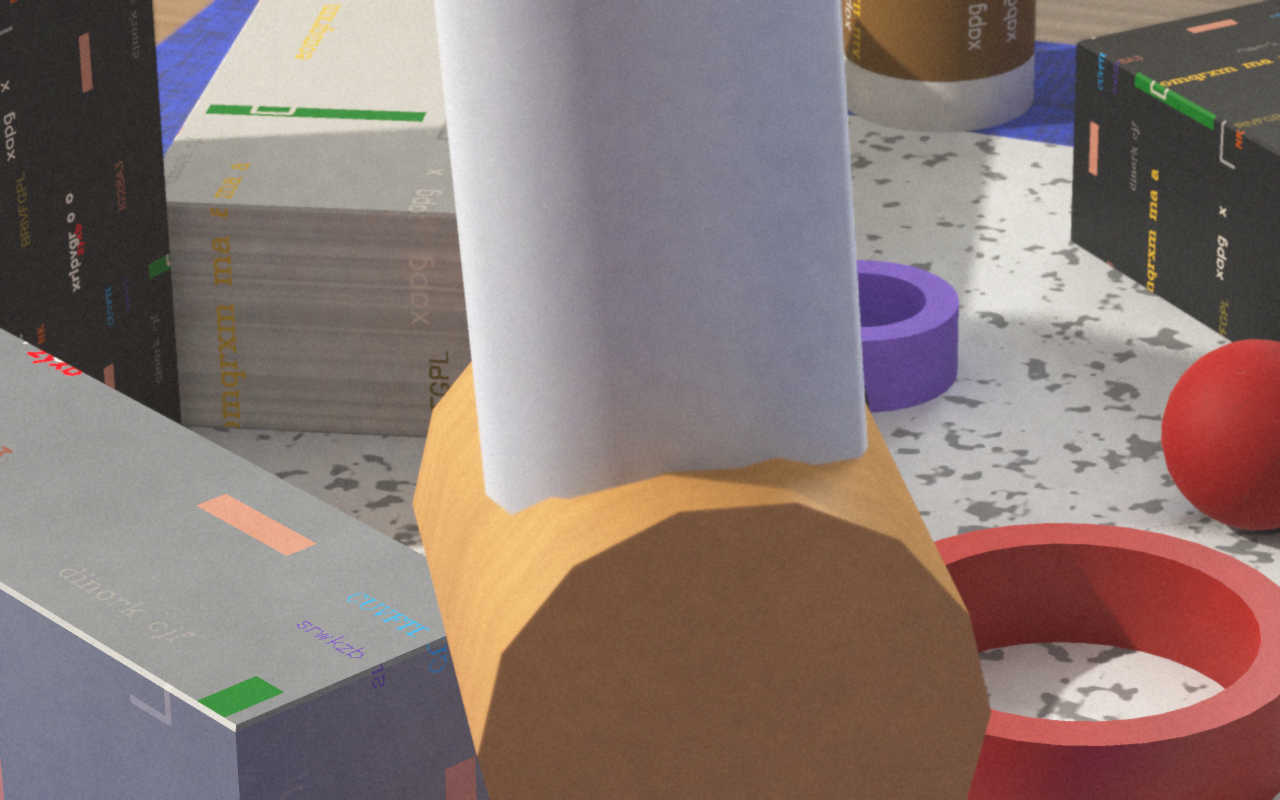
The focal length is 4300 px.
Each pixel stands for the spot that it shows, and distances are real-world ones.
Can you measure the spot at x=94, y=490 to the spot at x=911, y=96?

419 millimeters

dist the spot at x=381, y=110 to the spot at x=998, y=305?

164 millimeters

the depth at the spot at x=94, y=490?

824 millimeters

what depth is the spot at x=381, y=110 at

1055 millimeters

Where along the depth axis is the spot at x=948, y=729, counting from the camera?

540 millimeters

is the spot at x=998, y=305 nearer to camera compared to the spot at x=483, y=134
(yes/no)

no

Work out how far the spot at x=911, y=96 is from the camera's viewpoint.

1189 millimeters

